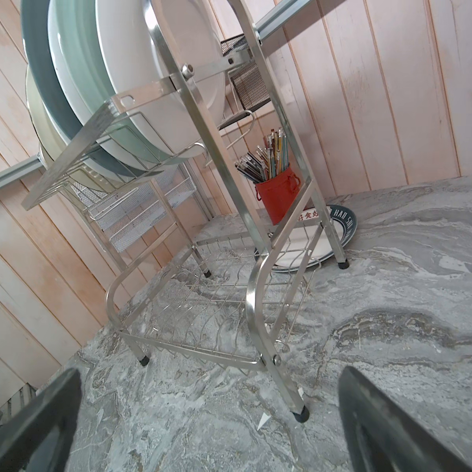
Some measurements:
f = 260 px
- If I wanted my jaws lined up with the plate at x=128, y=50, how far would I slide sideways?
- That's 61 mm to the left.
- Could you tell me how far to the left or right the dish rack at x=217, y=308 is from the fingers?
- Probably 22 mm to the right.
- Determine the axial distance between the fingertips and the plate at x=128, y=50.
- 191 mm forward.
- Please estimate how far the dish rack at x=217, y=308 lies ahead of the gripper tips along its pointing axis.
- Estimated 332 mm.
